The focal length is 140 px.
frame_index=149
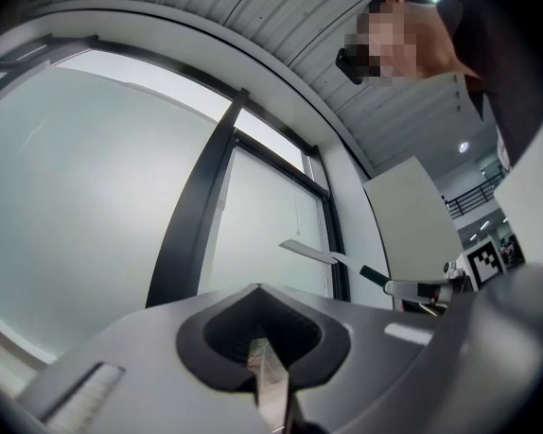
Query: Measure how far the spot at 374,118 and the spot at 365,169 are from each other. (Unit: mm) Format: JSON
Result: {"answer_mm": 691}
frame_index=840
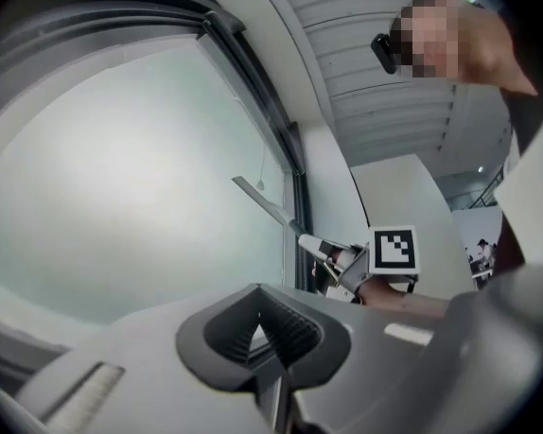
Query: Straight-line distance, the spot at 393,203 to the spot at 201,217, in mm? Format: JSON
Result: {"answer_mm": 735}
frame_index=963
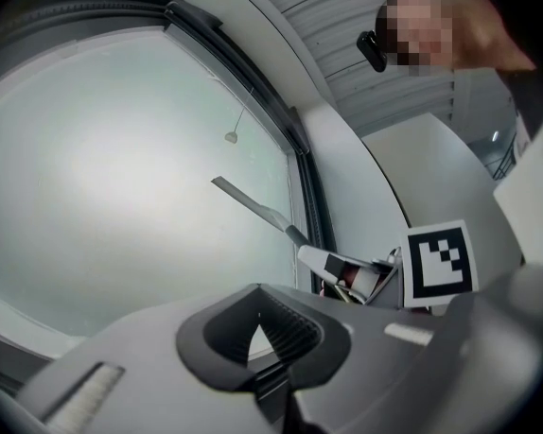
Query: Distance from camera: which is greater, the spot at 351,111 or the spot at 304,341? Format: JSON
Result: {"answer": "spot at 351,111"}
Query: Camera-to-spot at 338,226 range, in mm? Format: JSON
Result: {"answer_mm": 482}
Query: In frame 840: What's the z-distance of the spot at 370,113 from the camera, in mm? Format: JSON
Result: {"answer_mm": 1229}
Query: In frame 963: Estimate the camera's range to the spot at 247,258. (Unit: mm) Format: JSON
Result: {"answer_mm": 261}
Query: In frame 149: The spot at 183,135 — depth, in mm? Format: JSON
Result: {"answer_mm": 515}
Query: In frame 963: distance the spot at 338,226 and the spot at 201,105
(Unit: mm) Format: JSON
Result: {"answer_mm": 544}
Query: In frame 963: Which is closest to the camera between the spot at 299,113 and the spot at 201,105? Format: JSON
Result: {"answer": "spot at 201,105"}
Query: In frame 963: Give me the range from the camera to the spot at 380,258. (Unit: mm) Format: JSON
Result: {"answer_mm": 356}
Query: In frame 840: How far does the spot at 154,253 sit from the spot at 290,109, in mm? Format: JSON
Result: {"answer_mm": 1378}
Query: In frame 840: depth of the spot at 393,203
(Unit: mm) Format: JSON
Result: {"answer_mm": 538}
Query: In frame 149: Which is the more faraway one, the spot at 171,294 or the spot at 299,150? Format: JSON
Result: {"answer": "spot at 299,150"}
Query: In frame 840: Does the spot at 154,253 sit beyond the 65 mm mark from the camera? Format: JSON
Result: {"answer": true}
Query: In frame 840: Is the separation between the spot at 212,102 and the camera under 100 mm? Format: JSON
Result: {"answer": false}
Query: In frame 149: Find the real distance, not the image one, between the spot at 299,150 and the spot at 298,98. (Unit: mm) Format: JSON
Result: {"answer_mm": 515}
